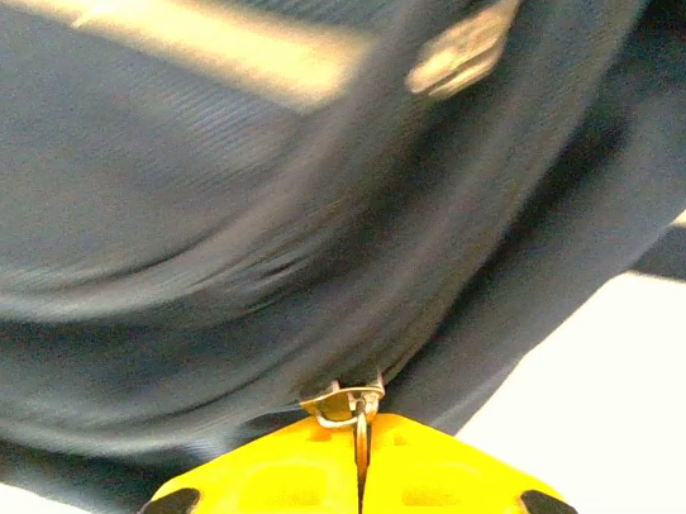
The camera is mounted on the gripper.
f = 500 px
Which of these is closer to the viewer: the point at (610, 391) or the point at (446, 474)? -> The point at (446, 474) is nearer the lens.
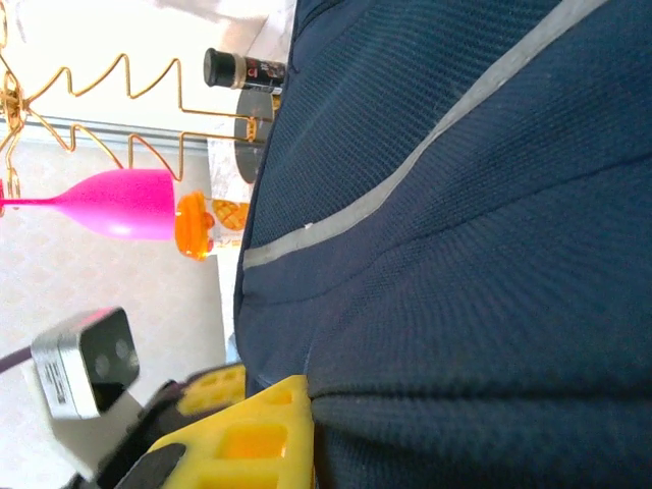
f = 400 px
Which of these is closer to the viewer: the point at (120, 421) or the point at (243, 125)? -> The point at (120, 421) is nearer the lens.
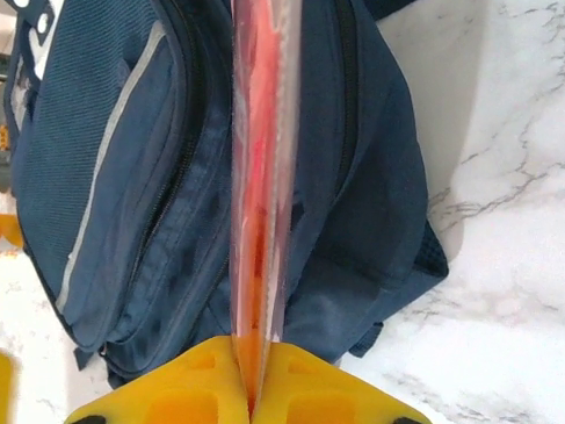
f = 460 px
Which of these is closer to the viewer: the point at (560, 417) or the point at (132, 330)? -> The point at (560, 417) is nearer the lens.
